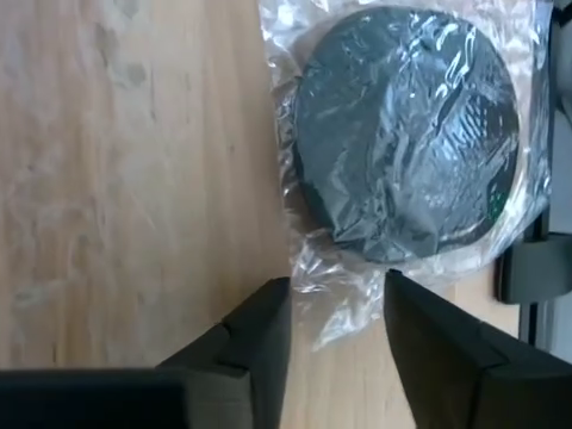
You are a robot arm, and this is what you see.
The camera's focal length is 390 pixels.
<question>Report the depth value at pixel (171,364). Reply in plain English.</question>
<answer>It's roughly 0.061 m from the lens.</answer>
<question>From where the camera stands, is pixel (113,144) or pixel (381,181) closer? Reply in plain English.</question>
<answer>Pixel (113,144) is in front.</answer>
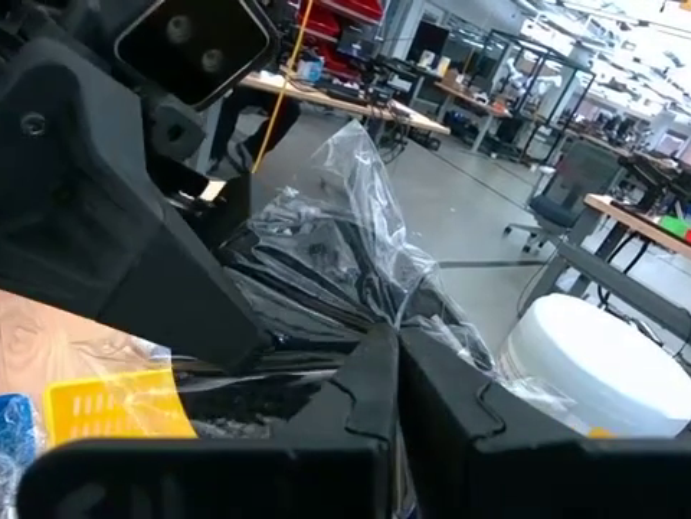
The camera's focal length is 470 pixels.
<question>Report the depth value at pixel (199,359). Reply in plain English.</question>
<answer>It's roughly 0.116 m from the lens.</answer>
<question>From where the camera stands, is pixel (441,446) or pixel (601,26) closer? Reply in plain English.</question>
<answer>Pixel (441,446) is in front.</answer>
